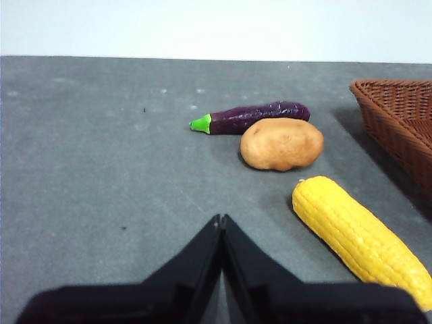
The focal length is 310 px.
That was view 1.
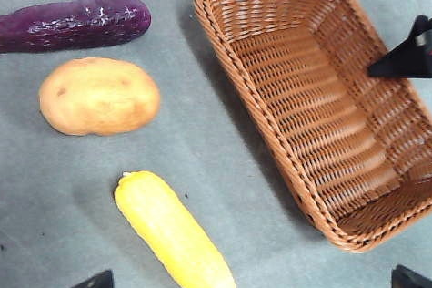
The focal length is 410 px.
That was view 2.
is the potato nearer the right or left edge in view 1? right
